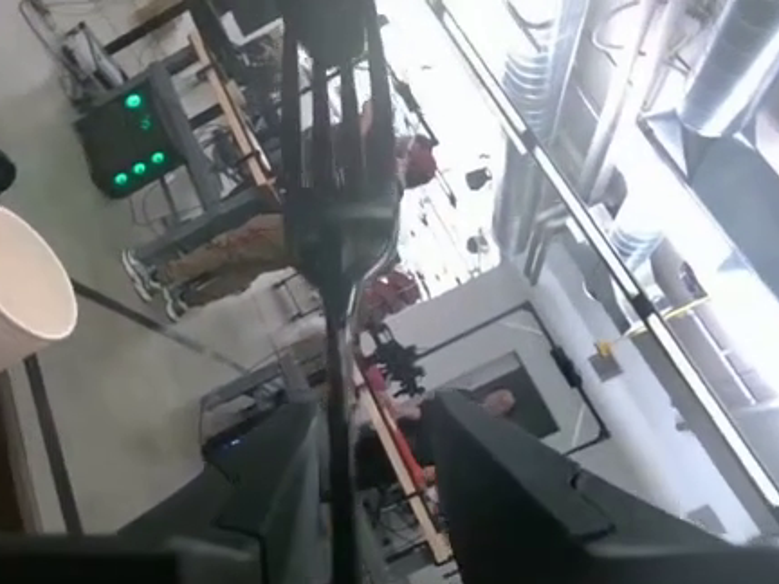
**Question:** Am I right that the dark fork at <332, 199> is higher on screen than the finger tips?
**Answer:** Yes.

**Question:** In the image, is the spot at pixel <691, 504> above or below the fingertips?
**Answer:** Below.

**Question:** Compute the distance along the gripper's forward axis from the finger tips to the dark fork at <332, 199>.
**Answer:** 0.024 metres.

